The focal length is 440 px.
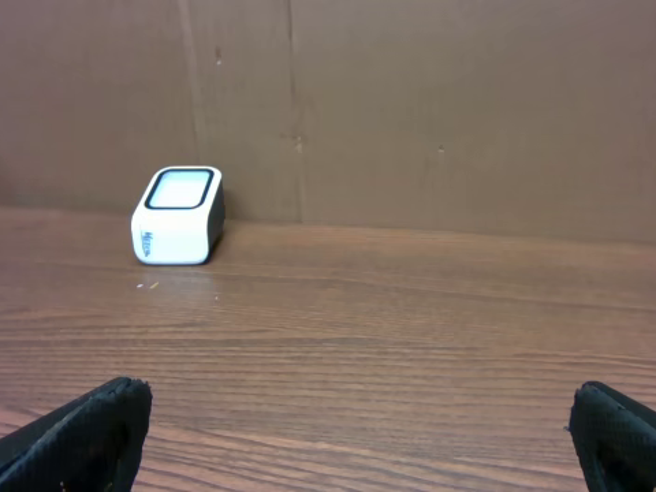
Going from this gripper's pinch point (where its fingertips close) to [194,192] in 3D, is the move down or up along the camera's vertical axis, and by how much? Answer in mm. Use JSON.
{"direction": "up", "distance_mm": 101}

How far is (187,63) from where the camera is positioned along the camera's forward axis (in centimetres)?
59.3

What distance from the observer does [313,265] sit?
540 mm

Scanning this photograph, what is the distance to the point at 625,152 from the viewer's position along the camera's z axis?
52.0cm

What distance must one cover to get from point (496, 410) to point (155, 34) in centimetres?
59.0

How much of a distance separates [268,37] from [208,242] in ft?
0.870

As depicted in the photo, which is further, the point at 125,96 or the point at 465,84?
the point at 125,96

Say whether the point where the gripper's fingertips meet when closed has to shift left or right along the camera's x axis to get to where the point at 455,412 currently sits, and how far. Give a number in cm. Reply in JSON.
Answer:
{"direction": "right", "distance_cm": 8.9}

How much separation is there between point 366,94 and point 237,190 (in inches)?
9.22

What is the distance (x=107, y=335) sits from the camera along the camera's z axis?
43.0 centimetres

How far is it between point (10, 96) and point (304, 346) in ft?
1.972

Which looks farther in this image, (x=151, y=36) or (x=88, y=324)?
(x=151, y=36)

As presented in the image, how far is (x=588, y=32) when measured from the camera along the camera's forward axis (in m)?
0.476

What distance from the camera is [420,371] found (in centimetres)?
36.7

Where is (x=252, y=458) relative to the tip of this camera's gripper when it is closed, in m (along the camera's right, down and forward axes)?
(-0.057, 0.108, 0.206)

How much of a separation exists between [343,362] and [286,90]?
36.7 centimetres

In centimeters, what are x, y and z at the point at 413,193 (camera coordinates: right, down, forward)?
(11.8, -7.2, 60.3)

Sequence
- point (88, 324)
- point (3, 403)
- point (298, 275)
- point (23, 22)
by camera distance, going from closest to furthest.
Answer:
point (3, 403)
point (88, 324)
point (298, 275)
point (23, 22)

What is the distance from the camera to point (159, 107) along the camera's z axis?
2.064ft

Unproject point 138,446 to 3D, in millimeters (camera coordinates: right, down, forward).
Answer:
(-40, 43, 97)

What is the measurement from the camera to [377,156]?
0.591 meters

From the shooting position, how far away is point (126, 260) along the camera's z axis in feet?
1.856

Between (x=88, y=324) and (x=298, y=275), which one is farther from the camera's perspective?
(x=298, y=275)

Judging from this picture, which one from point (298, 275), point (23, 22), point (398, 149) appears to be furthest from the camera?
point (23, 22)

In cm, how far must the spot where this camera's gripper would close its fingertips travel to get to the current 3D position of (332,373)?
28.5

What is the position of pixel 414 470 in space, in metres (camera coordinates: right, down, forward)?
(0.057, 0.147, 0.285)

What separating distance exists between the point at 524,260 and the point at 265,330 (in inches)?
12.88
